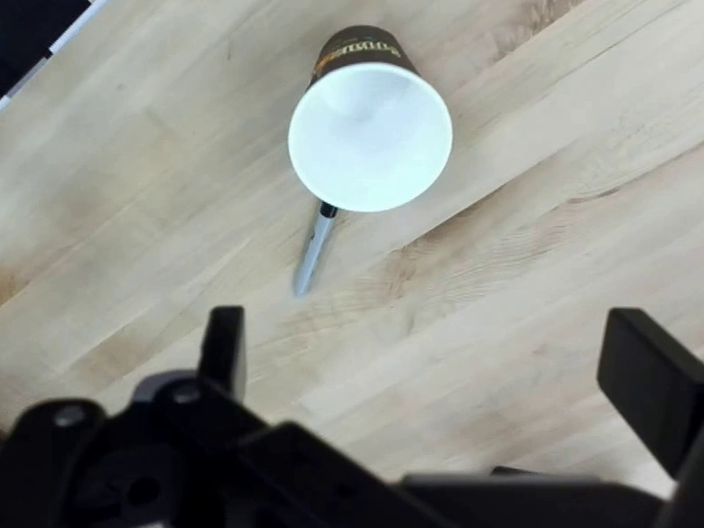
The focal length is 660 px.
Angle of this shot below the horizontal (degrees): 53
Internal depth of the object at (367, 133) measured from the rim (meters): 0.099
